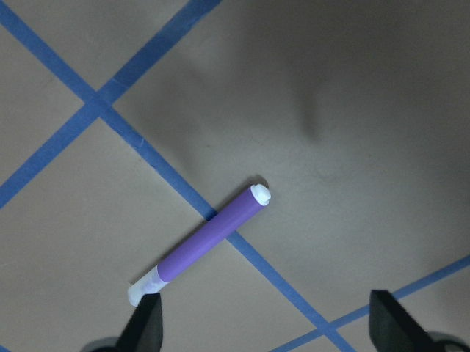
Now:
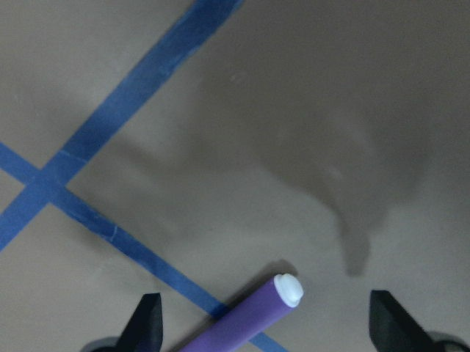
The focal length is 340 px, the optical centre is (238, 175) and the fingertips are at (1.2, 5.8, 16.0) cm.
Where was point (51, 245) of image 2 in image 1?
[95, 151]
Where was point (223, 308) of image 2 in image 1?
[213, 212]
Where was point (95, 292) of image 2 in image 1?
[119, 193]
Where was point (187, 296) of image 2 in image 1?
[188, 200]
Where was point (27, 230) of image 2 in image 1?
[80, 138]
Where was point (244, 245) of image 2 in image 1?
[231, 159]
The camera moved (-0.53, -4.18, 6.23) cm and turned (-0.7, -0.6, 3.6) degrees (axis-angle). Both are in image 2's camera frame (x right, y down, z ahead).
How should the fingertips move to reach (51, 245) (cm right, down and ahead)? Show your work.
Match in image 1: (95, 151)
Lens distortion: small
Corrected for the turn = (95, 151) rotated by (0.7, 0.6, -3.6) degrees = (98, 156)
Shift in y = 156 − 245 = -89 px
Pixels from centre = 156 − 175 = -19 px
Depth = (focal length × move down − pixels from centre × move ahead) / shift = (340 × (-4.18) − (-19) × 6.23) / (-89) = (-1421.2 − (-118.37)) / (-89) = -1302.83 / (-89) = 14.6 cm
Right of the camera = (x − centre x) × depth / focal length = (51 − 238) × 14.6 / 340 = -8.0 cm
Down from the camera = (y − centre y) × depth / focal length = (245 − 175) × 14.6 / 340 = 3.0 cm
Offset = (right, down, depth) − fingertips = (-8.0, 3.0, 14.6) − (1.2, 5.8, 16.0) = (-9.2, -2.8, -1.4) cm
Between the fingers? no
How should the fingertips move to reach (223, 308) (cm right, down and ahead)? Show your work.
Match in image 1: (213, 212)
Lens distortion: small
Corrected for the turn = (213, 212) rotated by (0.7, 0.6, -3.6) degrees = (219, 209)
Shift in y = 209 − 308 = -99 px
Pixels from centre = 209 − 175 = 34 px
Depth = (focal length × move down − pixels from centre × move ahead) / shift = (340 × (-4.18) − 34 × 6.23) / (-99) = (-1421.2 − 211.82) / (-99) = -1633.02 / (-99) = 16.5 cm
Right of the camera = (x − centre x) × depth / focal length = (223 − 238) × 16.5 / 340 = -0.7 cm
Down from the camera = (y − centre y) × depth / focal length = (308 − 175) × 16.5 / 340 = 6.5 cm
Offset = (right, down, depth) − fingertips = (-0.7, 6.5, 16.5) − (1.2, 5.8, 16.0) = (-1.9, 0.7, 0.5) cm
Between the fingers? yes
